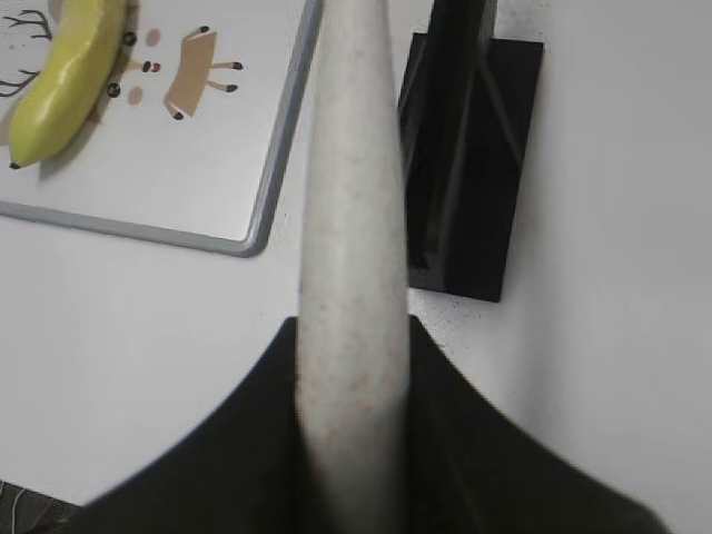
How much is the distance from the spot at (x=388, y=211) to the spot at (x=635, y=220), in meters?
0.25 m

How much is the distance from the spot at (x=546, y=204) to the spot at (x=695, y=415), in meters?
0.13 m

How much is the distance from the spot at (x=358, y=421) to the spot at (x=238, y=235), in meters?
0.26 m

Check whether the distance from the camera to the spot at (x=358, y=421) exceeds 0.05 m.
Yes

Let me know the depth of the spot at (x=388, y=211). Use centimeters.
10 cm

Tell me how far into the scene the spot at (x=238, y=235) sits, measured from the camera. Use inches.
13 in

